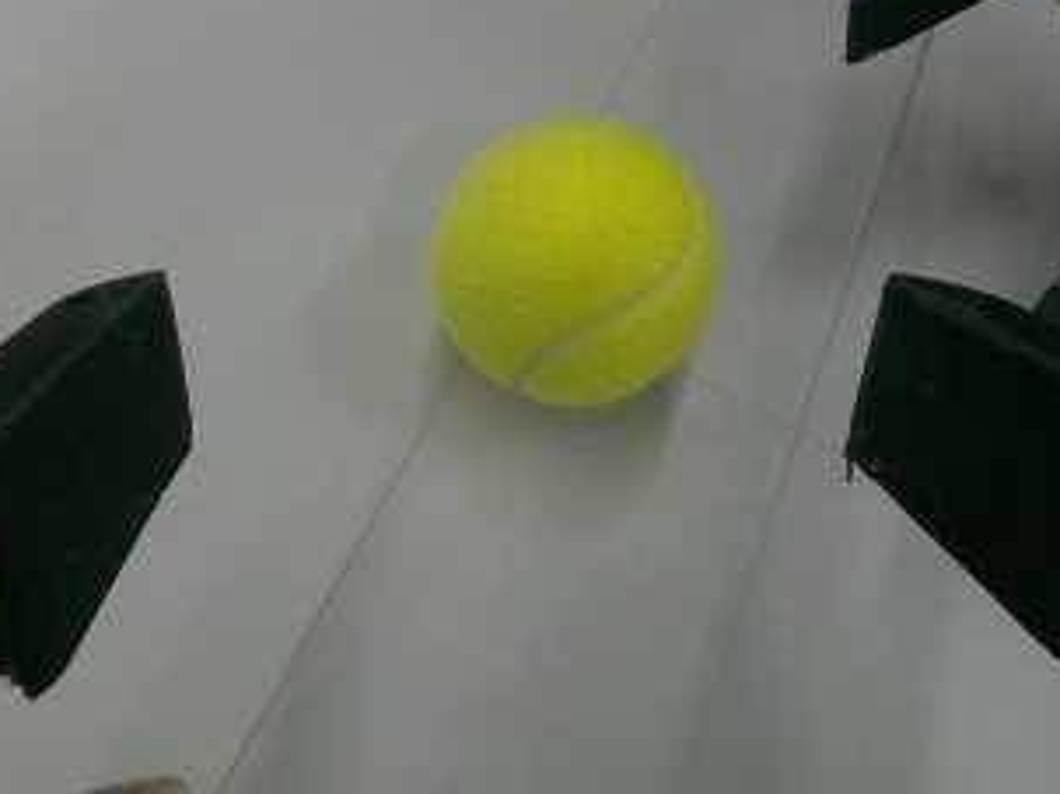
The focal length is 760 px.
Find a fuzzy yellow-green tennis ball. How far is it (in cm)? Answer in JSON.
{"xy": [578, 243], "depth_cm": 15.3}
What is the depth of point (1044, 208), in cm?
26.2
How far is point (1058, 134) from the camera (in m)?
0.279
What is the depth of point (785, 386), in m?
0.219
